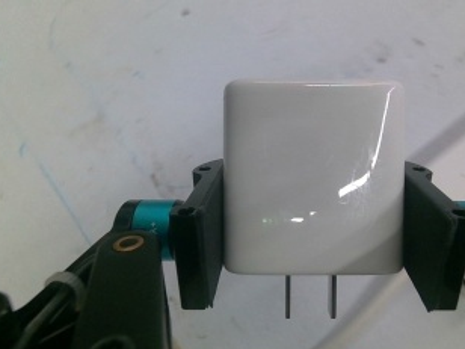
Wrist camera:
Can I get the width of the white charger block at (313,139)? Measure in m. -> Around 0.049 m
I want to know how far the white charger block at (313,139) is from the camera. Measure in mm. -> Around 88 mm
